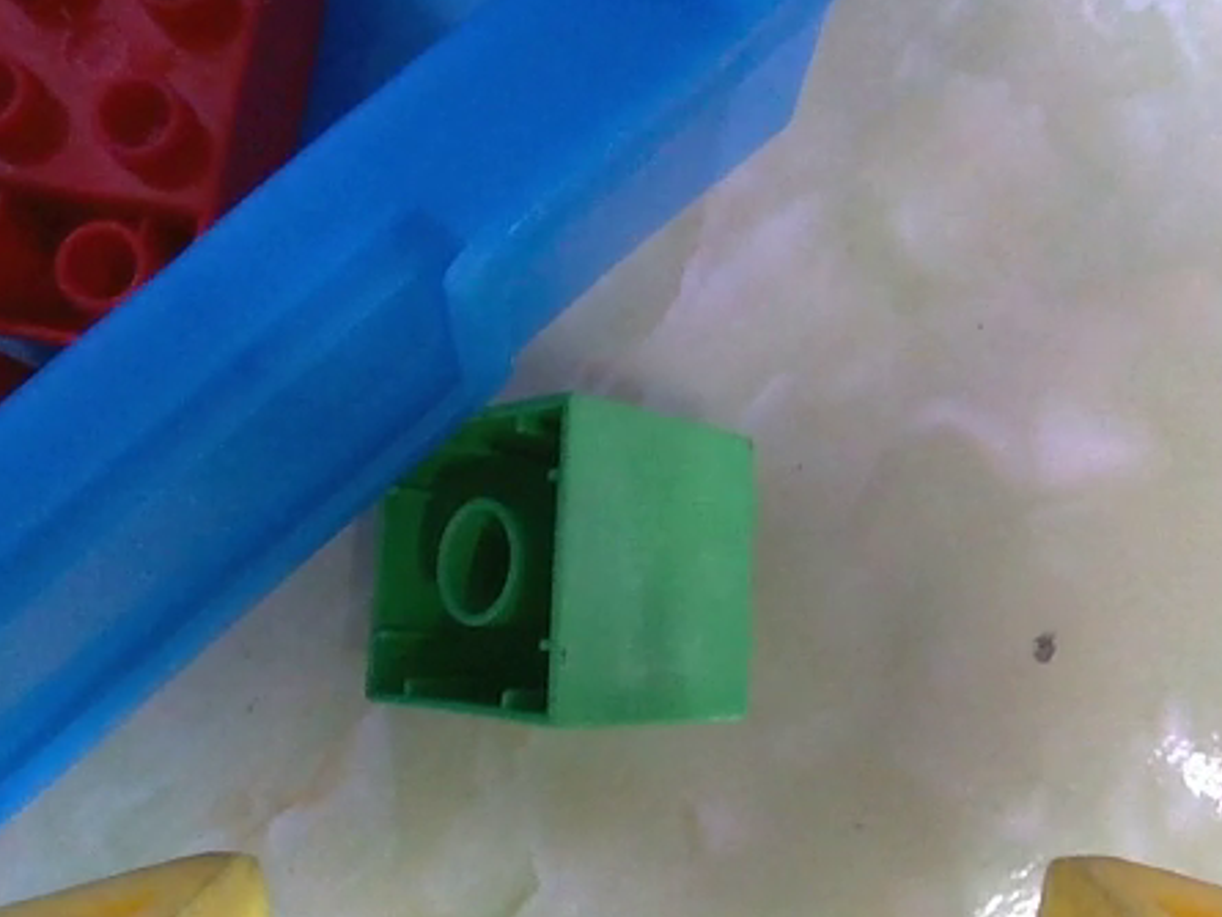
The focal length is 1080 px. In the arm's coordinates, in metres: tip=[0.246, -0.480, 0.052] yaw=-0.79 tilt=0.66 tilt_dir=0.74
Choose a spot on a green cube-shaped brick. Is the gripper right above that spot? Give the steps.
Green cube-shaped brick: at (567, 547)
Going straight down, the gripper lands at: (640, 796)
Error right in the picture: about -0.007 m
Error up in the picture: about 0.027 m
Picture right, in the arm's axes = (cos(yaw), sin(yaw)) = (cos(-0.79), sin(-0.79)) = (0.704, -0.710)
Picture up, in the arm's axes = (-sin(yaw), cos(yaw)) = (0.710, 0.704)
Move = error right * picture right + error up * picture up = -0.007 * (0.704, -0.710) + 0.027 * (0.710, 0.704) = (0.014, 0.024) m
Goal = tip + move = (0.246, -0.480) + (0.014, 0.024) = (0.260, -0.456) m
Length of the move = sqrt(0.014^2 + 0.024^2) = 0.028 m
Lined up (within 0.02 m)? 0.028 >= 0.02, so no
